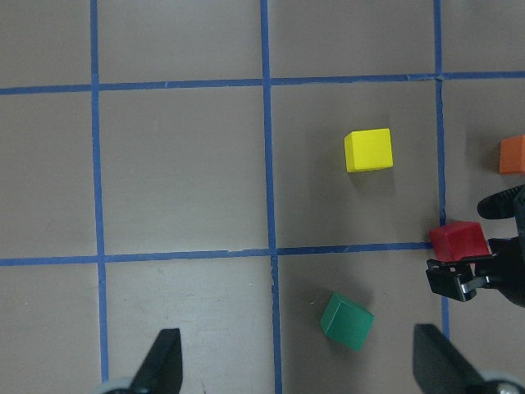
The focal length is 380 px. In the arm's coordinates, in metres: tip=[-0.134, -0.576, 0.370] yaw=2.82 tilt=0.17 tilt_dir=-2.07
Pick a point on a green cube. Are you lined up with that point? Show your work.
Green cube: pixel (347, 322)
Where the gripper would land: (268, 253)
Offset right in the picture: about 0.096 m
Offset up in the picture: about -0.084 m
Picture right, in the arm's axes = (cos(yaw), sin(yaw)) = (cos(2.82), sin(2.82)) = (-0.949, 0.316)
Picture up, in the arm's axes = (-sin(yaw), cos(yaw)) = (-0.316, -0.949)
Move = offset right * picture right + offset up * picture up = 0.096 * (-0.949, 0.316) + (-0.084) * (-0.316, -0.949) = (-0.065, 0.110) m
New position = tip + move = (-0.134, -0.576) + (-0.065, 0.110) = (-0.199, -0.466) m
Distance to move = sqrt((-0.065)^2 + 0.110^2) = 0.128 m
Lined up (within 0.02 m)? 0.128 >= 0.02, so no
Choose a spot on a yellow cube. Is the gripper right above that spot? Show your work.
Yellow cube: pixel (367, 147)
Where the gripper would land: (268, 253)
Offset right in the picture: about 0.126 m
Offset up in the picture: about 0.137 m
Picture right, in the arm's axes = (cos(yaw), sin(yaw)) = (cos(2.82), sin(2.82)) = (-0.949, 0.316)
Picture up, in the arm's axes = (-sin(yaw), cos(yaw)) = (-0.316, -0.949)
Move = offset right * picture right + offset up * picture up = 0.126 * (-0.949, 0.316) + 0.137 * (-0.316, -0.949) = (-0.163, -0.090) m
New position = tip + move = (-0.134, -0.576) + (-0.163, -0.090) = (-0.297, -0.666) m
Distance to move = sqrt((-0.163)^2 + (-0.090)^2) = 0.186 m
Lined up (within 0.02 m)? 0.186 >= 0.02, so no
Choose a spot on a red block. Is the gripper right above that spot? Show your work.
Red block: pixel (460, 240)
Where the gripper would land: (268, 253)
Offset right in the picture: about 0.244 m
Offset up in the picture: about 0.017 m
Picture right, in the arm's axes = (cos(yaw), sin(yaw)) = (cos(2.82), sin(2.82)) = (-0.949, 0.316)
Picture up, in the arm's axes = (-sin(yaw), cos(yaw)) = (-0.316, -0.949)
Move = offset right * picture right + offset up * picture up = 0.244 * (-0.949, 0.316) + 0.017 * (-0.316, -0.949) = (-0.237, 0.061) m
New position = tip + move = (-0.134, -0.576) + (-0.237, 0.061) = (-0.371, -0.515) m
Distance to move = sqrt((-0.237)^2 + 0.061^2) = 0.245 m
Lined up (within 0.02 m)? 0.245 >= 0.02, so no
